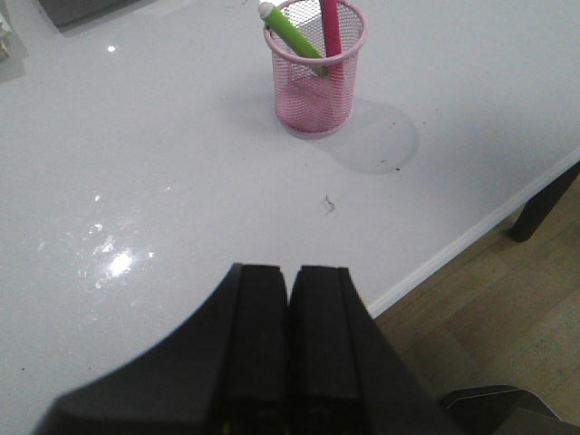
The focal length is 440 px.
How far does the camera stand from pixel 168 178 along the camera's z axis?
1.403 ft

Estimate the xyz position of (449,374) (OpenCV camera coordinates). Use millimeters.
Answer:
(366, 407, 1029)

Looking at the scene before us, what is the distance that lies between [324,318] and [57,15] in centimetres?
59.6

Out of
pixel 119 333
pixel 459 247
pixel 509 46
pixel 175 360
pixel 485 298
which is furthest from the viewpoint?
pixel 485 298

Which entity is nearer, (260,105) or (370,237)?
(370,237)

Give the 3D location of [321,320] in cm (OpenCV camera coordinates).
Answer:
(0.6, 2.5, 9.0)

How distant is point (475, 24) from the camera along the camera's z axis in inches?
20.66

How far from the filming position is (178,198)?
417 mm

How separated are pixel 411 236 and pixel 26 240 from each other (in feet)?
1.12

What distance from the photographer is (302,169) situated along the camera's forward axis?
42.8cm

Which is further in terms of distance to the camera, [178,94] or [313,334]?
[178,94]

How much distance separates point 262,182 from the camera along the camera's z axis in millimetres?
422

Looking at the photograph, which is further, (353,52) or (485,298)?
(485,298)

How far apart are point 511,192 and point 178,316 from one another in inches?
12.26

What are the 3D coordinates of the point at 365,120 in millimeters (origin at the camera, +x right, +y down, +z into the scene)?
(77, -78, 456)

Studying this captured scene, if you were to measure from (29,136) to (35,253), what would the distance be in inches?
5.49

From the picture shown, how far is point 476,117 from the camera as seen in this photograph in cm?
45.3

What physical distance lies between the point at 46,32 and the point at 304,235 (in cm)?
41.9

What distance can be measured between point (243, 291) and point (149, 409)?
0.04 m

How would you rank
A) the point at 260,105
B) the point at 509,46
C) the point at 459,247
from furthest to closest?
the point at 509,46, the point at 260,105, the point at 459,247

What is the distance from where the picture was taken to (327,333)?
0.09 meters

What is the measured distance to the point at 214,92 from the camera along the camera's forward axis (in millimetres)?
484

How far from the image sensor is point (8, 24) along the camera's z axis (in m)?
0.56
